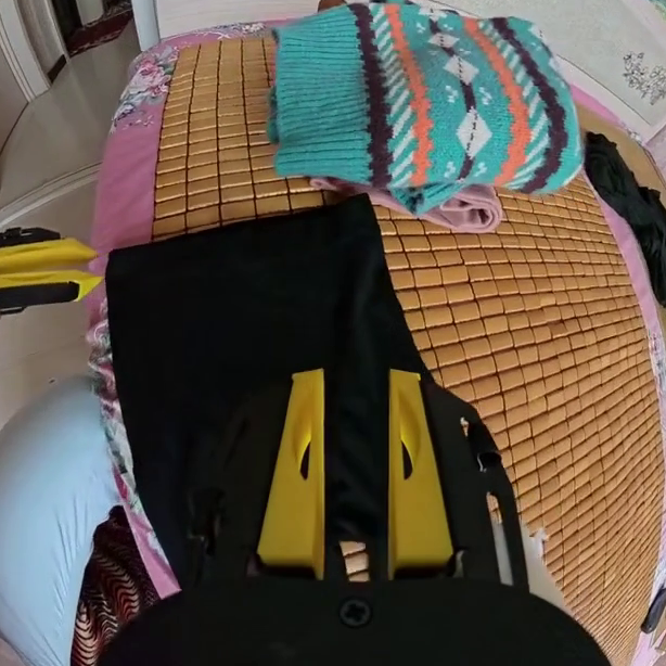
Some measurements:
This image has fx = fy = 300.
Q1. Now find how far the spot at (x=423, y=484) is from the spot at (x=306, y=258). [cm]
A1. about 26.8cm

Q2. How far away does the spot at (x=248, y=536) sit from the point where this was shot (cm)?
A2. about 5.7cm

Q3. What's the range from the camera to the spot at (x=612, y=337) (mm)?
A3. about 373mm

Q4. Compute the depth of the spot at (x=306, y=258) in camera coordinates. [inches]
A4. about 12.0in

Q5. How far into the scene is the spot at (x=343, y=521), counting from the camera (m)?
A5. about 0.249m

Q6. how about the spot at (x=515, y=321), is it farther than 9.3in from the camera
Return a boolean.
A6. true

